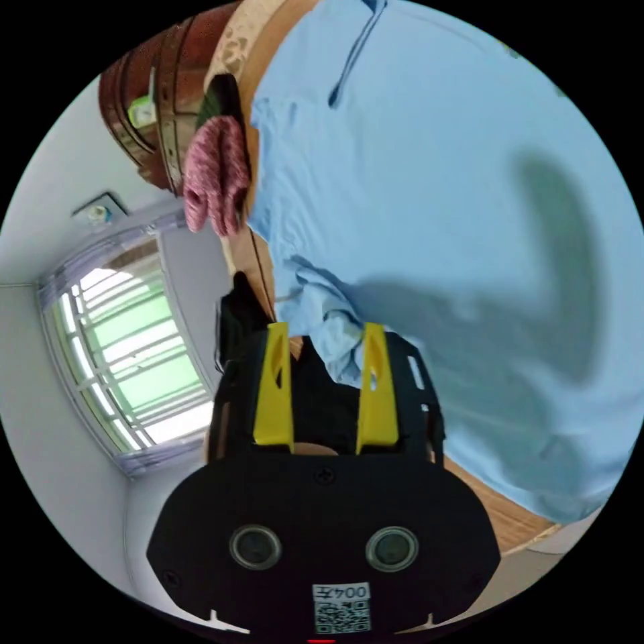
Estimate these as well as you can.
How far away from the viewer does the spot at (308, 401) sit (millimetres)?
about 382 mm

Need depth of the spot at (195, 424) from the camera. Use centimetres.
about 187.3 cm

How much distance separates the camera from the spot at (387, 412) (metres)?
about 0.070 m

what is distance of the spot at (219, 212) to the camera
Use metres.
about 0.440 m

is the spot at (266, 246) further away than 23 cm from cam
yes

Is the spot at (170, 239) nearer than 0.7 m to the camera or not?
no

